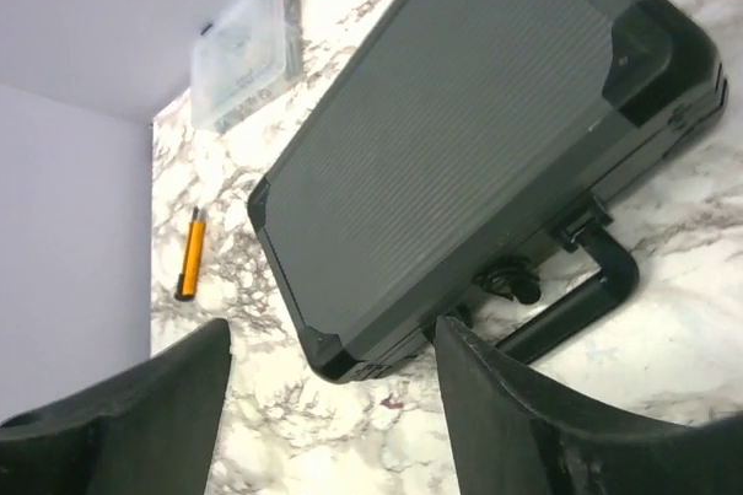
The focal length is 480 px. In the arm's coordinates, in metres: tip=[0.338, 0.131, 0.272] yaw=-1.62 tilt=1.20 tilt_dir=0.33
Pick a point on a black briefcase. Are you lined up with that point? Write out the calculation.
Black briefcase: pixel (510, 96)
Spot straight below the gripper: (606, 337)
Error right in the image ≈ -0.007 m
Error up in the image ≈ 0.141 m
Image right, in the arm's axes = (cos(yaw), sin(yaw)) = (cos(-1.62), sin(-1.62)) = (-0.049, -0.999)
Image up, in the arm's axes = (-sin(yaw), cos(yaw)) = (0.999, -0.049)
Move = error right · image right + error up · image up = -0.007 · (-0.049, -0.999) + 0.141 · (0.999, -0.049) = (0.141, 0.000) m
Target = tip + move = (0.338, 0.131) + (0.141, 0.000) = (0.479, 0.131) m
Length of the move = √(0.141² + 0.000²) = 0.141 m
Lined up (within 0.02 m)? 0.141 ≥ 0.02, so no
